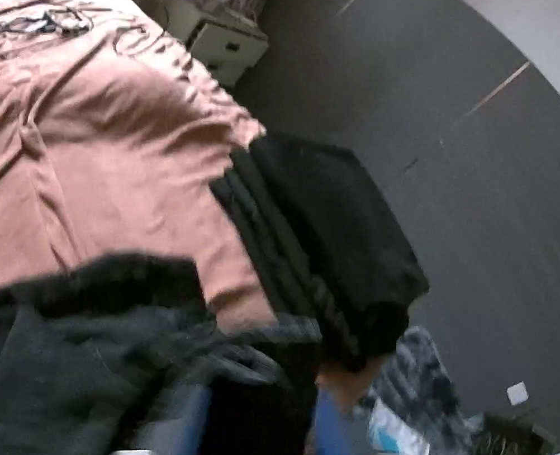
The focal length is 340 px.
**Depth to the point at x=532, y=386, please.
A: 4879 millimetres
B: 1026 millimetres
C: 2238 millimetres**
B

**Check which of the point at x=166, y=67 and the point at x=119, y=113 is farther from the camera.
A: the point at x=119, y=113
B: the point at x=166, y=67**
B

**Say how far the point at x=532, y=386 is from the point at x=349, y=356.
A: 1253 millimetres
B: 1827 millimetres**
A

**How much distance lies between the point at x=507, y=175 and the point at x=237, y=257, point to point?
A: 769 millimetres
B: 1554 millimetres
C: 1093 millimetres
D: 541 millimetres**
C

